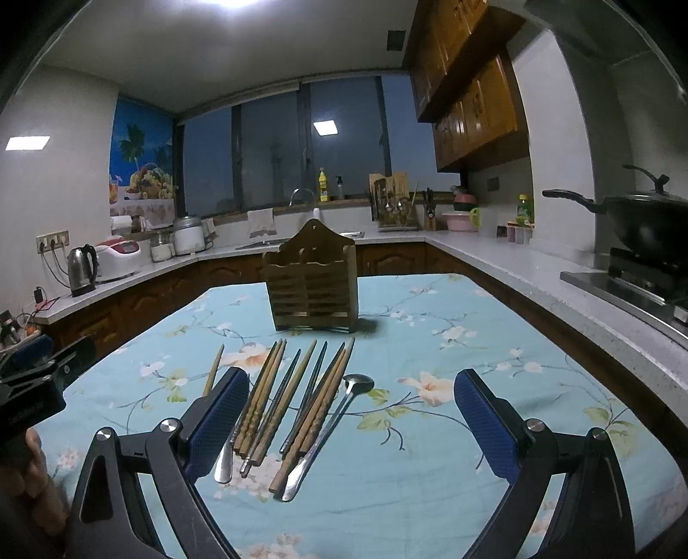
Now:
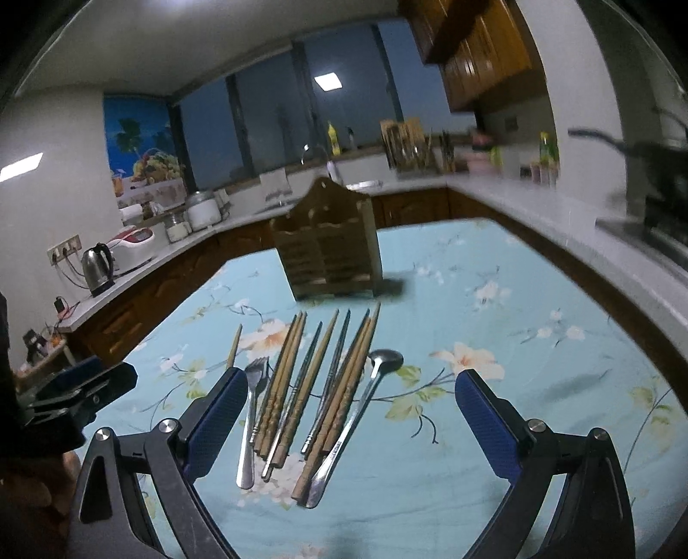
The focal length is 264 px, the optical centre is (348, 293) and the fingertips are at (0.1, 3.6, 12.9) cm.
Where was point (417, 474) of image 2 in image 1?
[387, 474]
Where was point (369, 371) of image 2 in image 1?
[343, 390]
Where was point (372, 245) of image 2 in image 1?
[352, 286]
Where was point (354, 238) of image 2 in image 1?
[337, 278]
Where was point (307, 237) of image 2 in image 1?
[295, 272]
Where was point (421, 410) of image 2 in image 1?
[389, 424]
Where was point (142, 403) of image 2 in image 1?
[120, 401]
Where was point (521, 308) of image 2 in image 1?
[484, 347]
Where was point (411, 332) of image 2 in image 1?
[382, 362]
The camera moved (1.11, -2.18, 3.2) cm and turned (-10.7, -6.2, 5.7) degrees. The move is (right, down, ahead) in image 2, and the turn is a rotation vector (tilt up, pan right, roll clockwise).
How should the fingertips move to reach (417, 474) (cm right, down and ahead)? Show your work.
Match in image 1: (387, 474)
Lens distortion: too large to triangulate
Depth by eye ≈ 12.9 cm
Right of the camera ≈ 4.2 cm
Down from the camera ≈ 11.0 cm
Offset = (right, down, depth) - fingertips = (4.2, 11.0, 12.9) - (0.1, 3.6, 12.9) = (4.1, 7.4, 0.0) cm
Between the fingers? no
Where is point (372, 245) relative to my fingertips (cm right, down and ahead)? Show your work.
Match in image 1: (352, 286)
Lens distortion: small
With the camera's turn undone = (352, 286) rotated by (10.7, 6.2, -5.7) degrees = (378, 234)
Parallax in y = 234 - 245 = -11 px
Pixels from centre = 234 - 293 = -59 px
Depth = (focal length × move down - pixels from centre × move ahead) / parallax = (264 × (-2.18) - (-59) × 3.2) / (-11) = (-575.52 - (-188.8)) / (-11) = -386.72 / (-11) = 35.2 cm
Right of the camera ≈ 3.3 cm
Down from the camera ≈ -6.6 cm
Offset = (right, down, depth) - fingertips = (3.3, -6.6, 35.2) - (0.1, 3.6, 12.9) = (3.2, -10.2, 22.3) cm
Between the fingers? no
